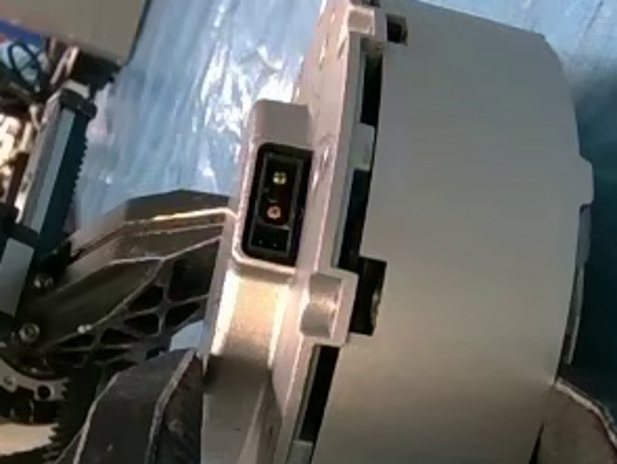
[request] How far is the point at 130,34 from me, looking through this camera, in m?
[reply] 0.793 m
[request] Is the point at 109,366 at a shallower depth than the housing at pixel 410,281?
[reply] no
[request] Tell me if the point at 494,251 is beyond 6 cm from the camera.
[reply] yes
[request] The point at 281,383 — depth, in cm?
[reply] 9.5 cm
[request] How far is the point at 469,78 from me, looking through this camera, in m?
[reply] 0.107 m
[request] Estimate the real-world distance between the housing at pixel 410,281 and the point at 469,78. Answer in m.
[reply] 0.030 m
